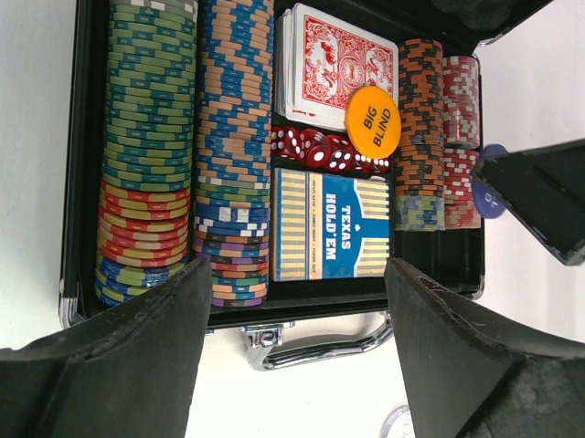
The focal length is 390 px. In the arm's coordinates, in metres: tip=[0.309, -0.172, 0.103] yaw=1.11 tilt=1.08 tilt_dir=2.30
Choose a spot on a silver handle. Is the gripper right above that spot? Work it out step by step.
Silver handle: at (264, 335)
Spot straight below the gripper: (239, 264)
Gap right in the picture ≈ 0.023 m
Gap up in the picture ≈ -0.040 m
Picture right, in the arm's axes = (cos(yaw), sin(yaw)) = (cos(1.11), sin(1.11)) = (0.445, 0.896)
Picture up, in the arm's axes = (-sin(yaw), cos(yaw)) = (-0.896, 0.445)
Move = gap right · picture right + gap up · picture up = 0.023 · (0.445, 0.896) + (-0.040) · (-0.896, 0.445) = (0.046, 0.003) m
New position = tip + move = (0.309, -0.172) + (0.046, 0.003) = (0.355, -0.169) m
Distance to move = √(0.046² + 0.003²) = 0.046 m
Lined up (within 0.02 m)? 0.046 ≥ 0.02, so no
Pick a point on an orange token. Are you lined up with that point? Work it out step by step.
Orange token: at (372, 118)
Spot straight below the gripper: (239, 264)
Gap right in the picture ≈ 0.100 m
Gap up in the picture ≈ 0.095 m
Picture right, in the arm's axes = (cos(yaw), sin(yaw)) = (cos(1.11), sin(1.11)) = (0.445, 0.896)
Picture up, in the arm's axes = (-sin(yaw), cos(yaw)) = (-0.896, 0.445)
Move = gap right · picture right + gap up · picture up = 0.100 · (0.445, 0.896) + 0.095 · (-0.896, 0.445) = (-0.041, 0.132) m
New position = tip + move = (0.309, -0.172) + (-0.041, 0.132) = (0.268, -0.040) m
Distance to move = √((-0.041)² + 0.132²) = 0.138 m
Lined up (within 0.02 m)? 0.138 ≥ 0.02, so no
